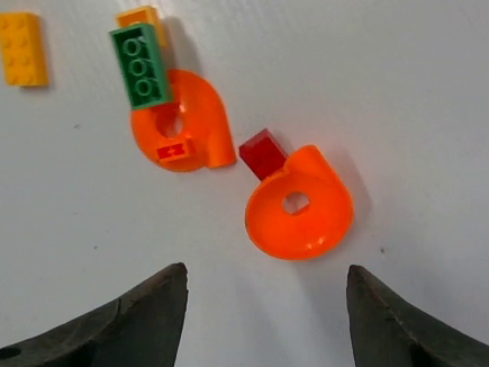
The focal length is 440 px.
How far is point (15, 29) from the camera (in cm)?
19.9
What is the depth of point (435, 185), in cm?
20.3
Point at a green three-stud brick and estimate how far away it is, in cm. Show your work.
Pixel: (135, 42)
Endpoints: (131, 26), (153, 106)
Apparent size = sqrt((153 - 131)**2 + (106 - 26)**2) = 83 px
True size ~ 3.2 cm
Distance = focal length * true size / apparent size = 440 * 3.2 / 83 = 17.0 cm
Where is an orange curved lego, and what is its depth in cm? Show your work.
Pixel: (202, 142)
Endpoints: (133, 133), (223, 111)
Apparent size = sqrt((223 - 133)**2 + (133 - 111)**2) = 93 px
True size ~ 4.5 cm
Distance = focal length * true size / apparent size = 440 * 4.5 / 93 = 21.3 cm
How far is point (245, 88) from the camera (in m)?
0.202
